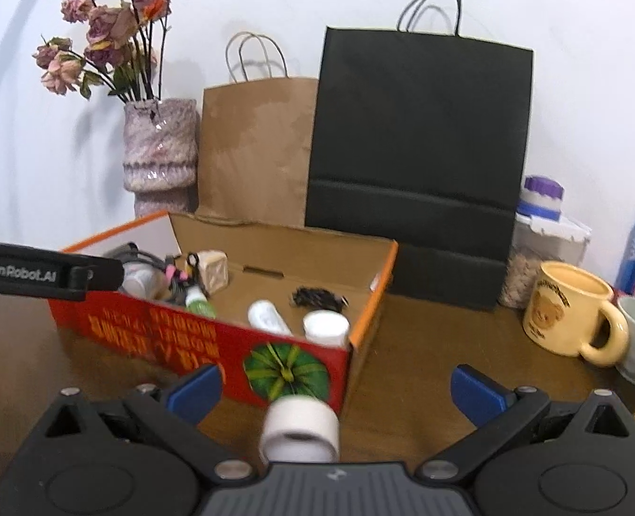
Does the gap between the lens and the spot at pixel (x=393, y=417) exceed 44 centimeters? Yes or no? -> no
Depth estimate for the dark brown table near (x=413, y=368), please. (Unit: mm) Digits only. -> 287
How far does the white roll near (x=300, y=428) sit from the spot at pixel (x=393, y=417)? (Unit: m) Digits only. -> 0.094
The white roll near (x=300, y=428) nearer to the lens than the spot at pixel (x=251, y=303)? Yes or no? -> yes
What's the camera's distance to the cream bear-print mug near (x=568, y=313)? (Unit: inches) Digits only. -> 11.3
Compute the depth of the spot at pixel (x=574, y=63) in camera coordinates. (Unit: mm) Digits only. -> 353
